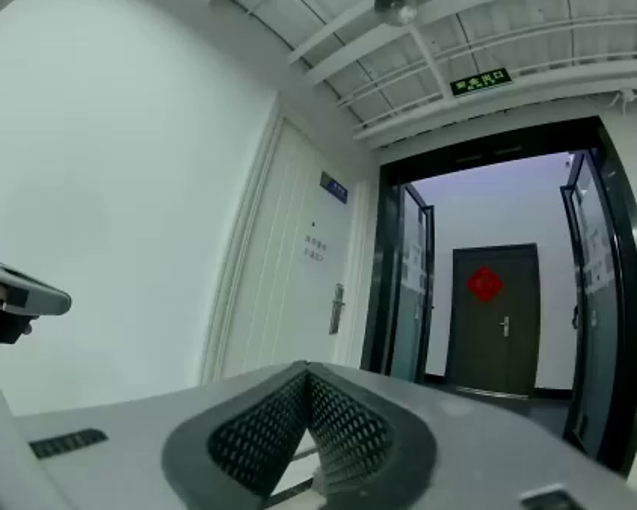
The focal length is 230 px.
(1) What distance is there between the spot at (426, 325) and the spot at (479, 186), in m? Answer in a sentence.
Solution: I get 3.16 m.
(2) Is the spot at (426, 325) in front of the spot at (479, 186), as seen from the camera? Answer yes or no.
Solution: yes
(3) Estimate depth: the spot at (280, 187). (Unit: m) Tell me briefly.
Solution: 1.19 m.
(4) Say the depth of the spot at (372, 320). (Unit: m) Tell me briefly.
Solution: Looks like 1.66 m.
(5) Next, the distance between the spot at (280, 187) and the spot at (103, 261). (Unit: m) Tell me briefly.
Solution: Straight line: 0.88 m.
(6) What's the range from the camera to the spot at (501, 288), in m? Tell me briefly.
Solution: 3.04 m, roughly.
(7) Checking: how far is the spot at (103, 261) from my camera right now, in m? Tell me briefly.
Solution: Looks like 0.57 m.
